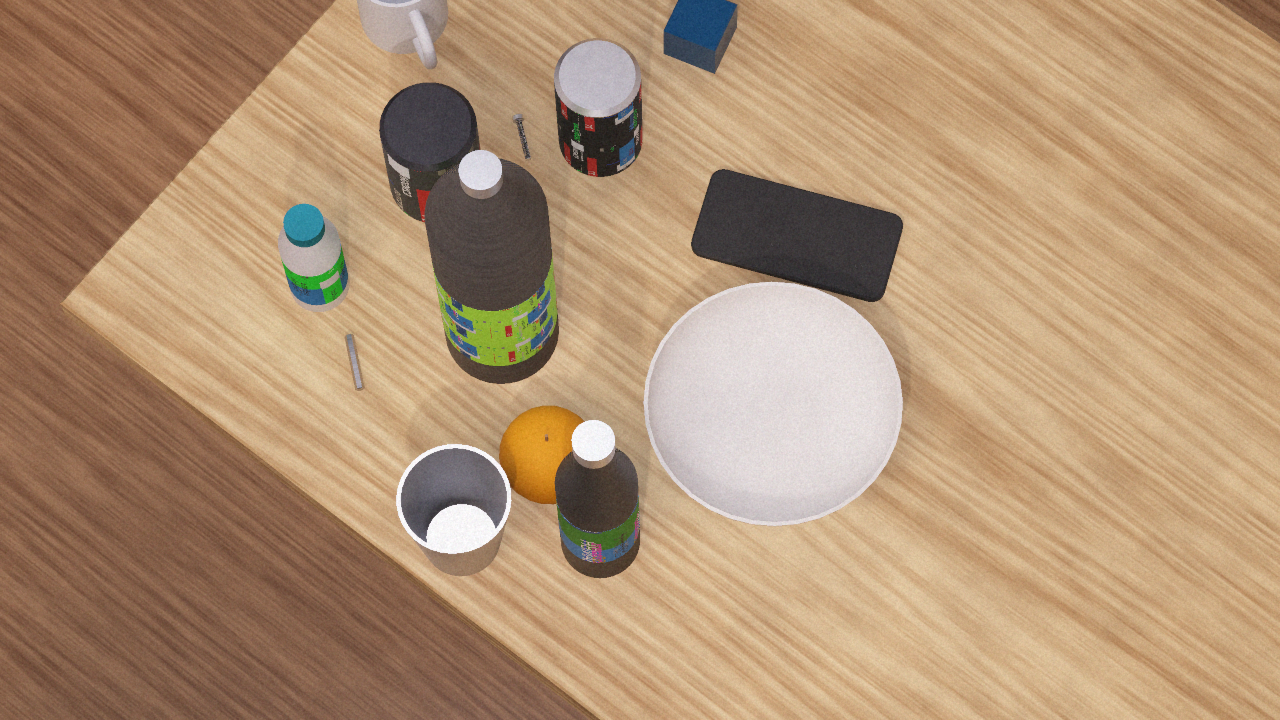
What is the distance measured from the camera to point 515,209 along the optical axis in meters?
2.44

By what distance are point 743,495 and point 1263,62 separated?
552 mm

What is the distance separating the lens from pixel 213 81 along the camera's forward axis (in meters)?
3.68

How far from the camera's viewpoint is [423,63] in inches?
107.79

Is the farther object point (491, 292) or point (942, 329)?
point (942, 329)

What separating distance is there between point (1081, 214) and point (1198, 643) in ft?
1.16

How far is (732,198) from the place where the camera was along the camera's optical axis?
2.72m

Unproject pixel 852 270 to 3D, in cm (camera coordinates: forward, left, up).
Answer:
(269.6, -16.4, 6.9)

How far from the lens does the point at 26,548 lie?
3.50m

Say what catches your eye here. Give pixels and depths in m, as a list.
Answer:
- can [599,107]: 2.621 m
- mug [405,26]: 2.727 m

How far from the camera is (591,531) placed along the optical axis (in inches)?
98.89

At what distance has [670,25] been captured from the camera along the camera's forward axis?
2730 millimetres

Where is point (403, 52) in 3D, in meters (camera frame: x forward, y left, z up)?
(2.771, 0.188, 0.245)

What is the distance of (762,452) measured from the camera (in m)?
2.65

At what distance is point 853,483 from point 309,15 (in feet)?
4.22

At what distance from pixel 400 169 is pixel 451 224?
0.674 ft
